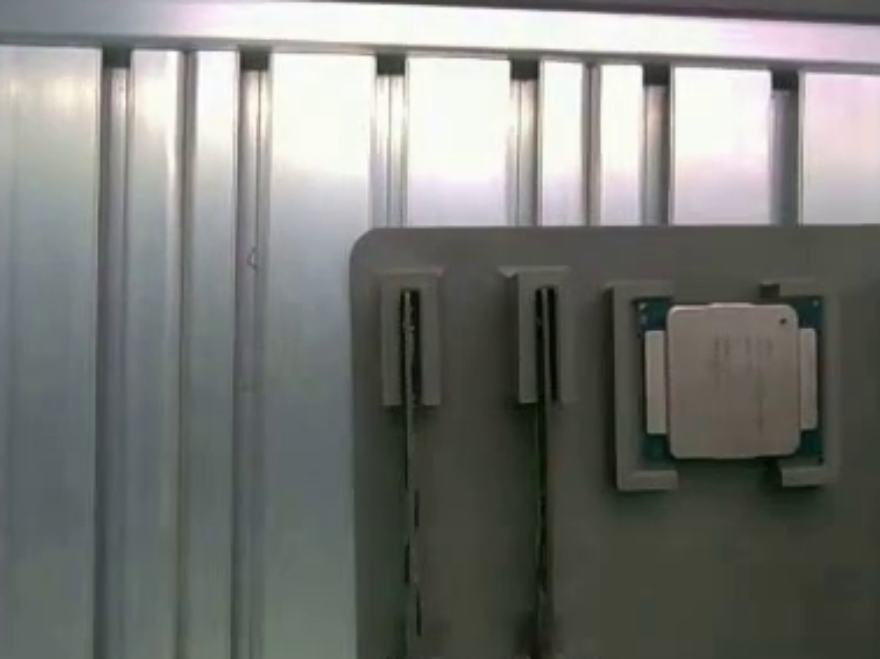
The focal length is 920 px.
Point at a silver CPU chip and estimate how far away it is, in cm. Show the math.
Pixel: (734, 408)
Edges: (735, 306), (735, 457)
Apparent size = 457 - 306 = 151 px
Physical size ≈ 4.2 cm
Distance = focal length · physical size / apparent size = 920 · 4.2 / 151 = 25.6 cm
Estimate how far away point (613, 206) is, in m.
0.274
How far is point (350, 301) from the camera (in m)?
0.264
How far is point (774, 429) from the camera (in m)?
0.255
